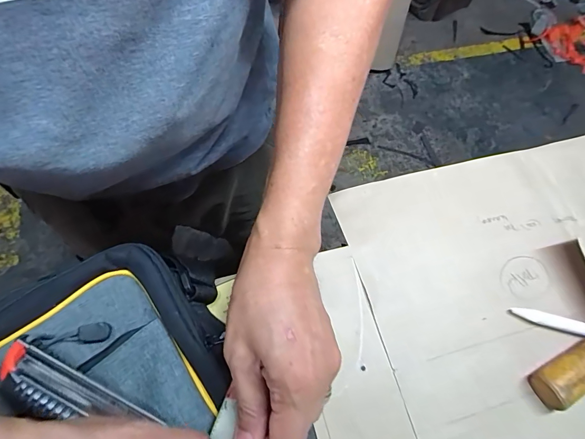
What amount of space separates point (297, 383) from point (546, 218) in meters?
0.314

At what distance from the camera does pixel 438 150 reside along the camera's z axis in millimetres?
1543

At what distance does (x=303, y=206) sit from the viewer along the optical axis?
0.240 metres

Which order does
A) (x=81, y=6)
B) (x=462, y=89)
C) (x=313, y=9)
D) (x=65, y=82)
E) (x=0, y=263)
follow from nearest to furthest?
(x=81, y=6), (x=65, y=82), (x=313, y=9), (x=0, y=263), (x=462, y=89)

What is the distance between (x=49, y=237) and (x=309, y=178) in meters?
1.298

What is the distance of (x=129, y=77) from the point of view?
9.13 inches

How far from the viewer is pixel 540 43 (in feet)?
6.112

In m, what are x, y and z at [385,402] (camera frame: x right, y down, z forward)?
(0.074, 0.146, 0.287)

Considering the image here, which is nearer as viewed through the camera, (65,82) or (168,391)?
(65,82)

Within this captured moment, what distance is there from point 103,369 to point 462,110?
5.799 ft

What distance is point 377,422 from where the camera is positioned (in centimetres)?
28.0

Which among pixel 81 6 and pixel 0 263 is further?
pixel 0 263

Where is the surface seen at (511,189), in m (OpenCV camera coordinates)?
(0.225, -0.030, 0.373)

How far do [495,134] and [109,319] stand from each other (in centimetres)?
172.2

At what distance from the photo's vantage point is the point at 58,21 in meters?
0.193

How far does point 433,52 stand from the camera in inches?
72.44

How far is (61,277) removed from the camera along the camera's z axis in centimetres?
26.5

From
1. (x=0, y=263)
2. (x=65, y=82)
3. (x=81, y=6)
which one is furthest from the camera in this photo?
(x=0, y=263)

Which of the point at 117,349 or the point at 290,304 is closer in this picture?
the point at 290,304

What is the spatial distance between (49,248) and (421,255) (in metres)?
1.276

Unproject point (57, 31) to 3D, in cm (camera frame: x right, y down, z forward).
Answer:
(-13.0, -10.3, 19.6)

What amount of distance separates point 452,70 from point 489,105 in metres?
0.256

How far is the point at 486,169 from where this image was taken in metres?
0.381
